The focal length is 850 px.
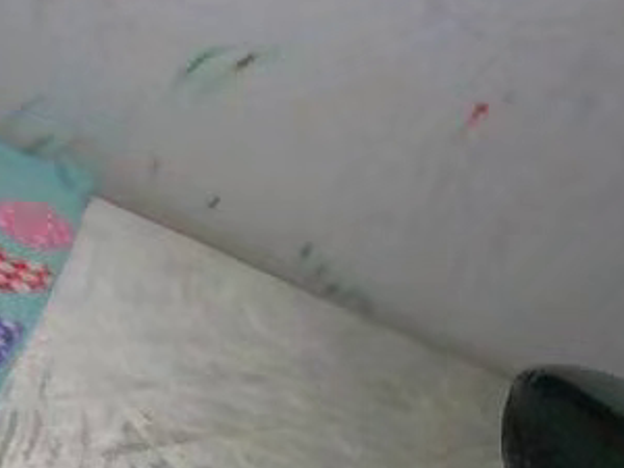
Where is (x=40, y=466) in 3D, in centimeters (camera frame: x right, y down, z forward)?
(-23.4, 20.1, 69.7)

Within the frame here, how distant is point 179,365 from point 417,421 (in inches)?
14.46

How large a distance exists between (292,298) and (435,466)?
1.303 feet

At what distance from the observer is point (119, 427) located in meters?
0.809

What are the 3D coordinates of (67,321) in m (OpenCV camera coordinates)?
(-0.280, 0.100, 0.950)

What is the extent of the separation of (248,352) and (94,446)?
1.210 ft

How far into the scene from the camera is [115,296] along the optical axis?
3.495ft

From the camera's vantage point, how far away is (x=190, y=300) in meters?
1.173

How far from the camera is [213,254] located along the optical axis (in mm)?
1376

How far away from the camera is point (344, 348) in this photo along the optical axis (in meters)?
1.289

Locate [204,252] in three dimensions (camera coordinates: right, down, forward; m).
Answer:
(-0.172, 0.031, 1.364)

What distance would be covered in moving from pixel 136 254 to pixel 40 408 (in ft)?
1.534

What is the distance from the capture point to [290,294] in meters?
1.387

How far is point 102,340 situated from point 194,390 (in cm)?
12.0

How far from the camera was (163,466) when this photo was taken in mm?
786

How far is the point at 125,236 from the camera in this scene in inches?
49.95

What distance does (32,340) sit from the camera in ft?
2.871
